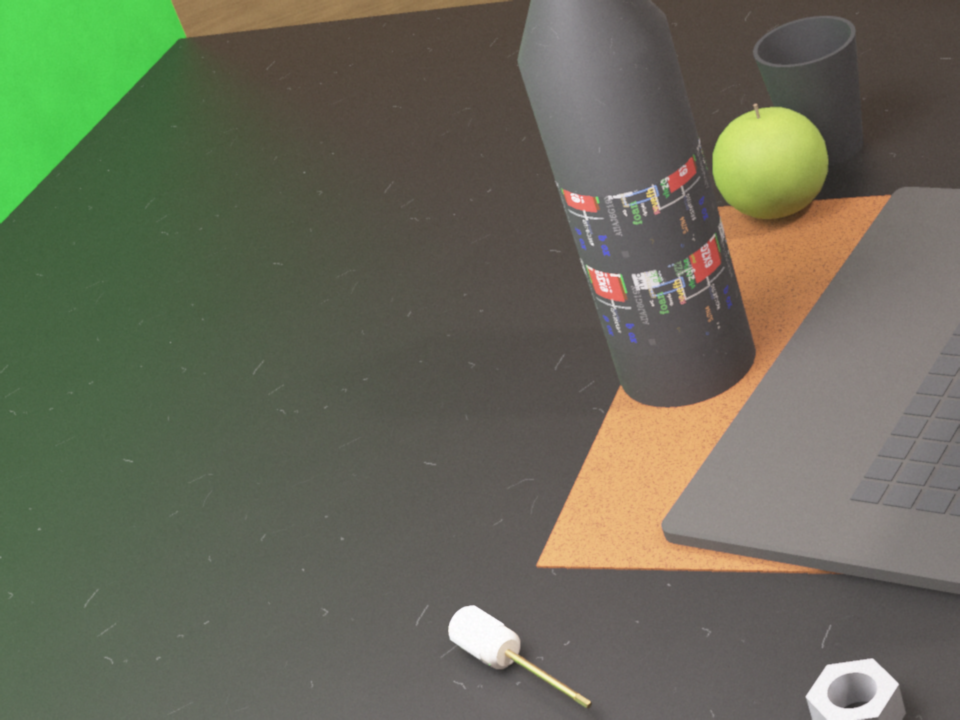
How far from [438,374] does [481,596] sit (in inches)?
9.44

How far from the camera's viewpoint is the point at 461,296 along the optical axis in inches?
54.05

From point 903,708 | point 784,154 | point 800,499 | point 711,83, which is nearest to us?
point 903,708

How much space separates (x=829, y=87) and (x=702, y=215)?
250 millimetres

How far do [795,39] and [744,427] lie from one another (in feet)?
1.22

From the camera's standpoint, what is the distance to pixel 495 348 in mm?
1304

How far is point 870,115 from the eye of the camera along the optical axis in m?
1.41

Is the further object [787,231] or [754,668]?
[787,231]

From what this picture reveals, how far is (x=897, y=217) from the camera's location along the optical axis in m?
1.26

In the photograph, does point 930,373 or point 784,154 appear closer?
point 930,373

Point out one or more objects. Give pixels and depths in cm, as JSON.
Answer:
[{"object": "screwdriver", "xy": [498, 646], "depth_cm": 102.8}]

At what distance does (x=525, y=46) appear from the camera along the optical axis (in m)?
1.09

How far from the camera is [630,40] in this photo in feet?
3.48

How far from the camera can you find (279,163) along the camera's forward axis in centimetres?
164.3

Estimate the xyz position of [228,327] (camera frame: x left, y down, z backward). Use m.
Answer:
(0.188, -0.024, -1.437)

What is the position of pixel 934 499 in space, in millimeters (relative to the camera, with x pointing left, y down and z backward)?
(-242, 74, -1026)

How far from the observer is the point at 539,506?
3.765 ft

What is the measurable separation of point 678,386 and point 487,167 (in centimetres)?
40.3
